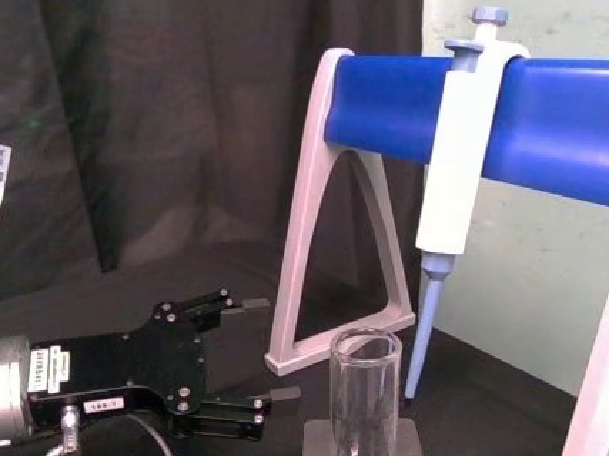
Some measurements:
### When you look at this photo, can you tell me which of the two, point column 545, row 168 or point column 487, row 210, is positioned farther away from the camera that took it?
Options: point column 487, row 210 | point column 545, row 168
point column 487, row 210

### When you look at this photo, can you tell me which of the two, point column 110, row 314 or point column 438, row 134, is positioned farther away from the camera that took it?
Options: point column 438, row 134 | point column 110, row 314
point column 110, row 314

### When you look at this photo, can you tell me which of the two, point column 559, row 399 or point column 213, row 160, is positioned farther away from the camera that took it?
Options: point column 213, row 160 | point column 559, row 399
point column 213, row 160

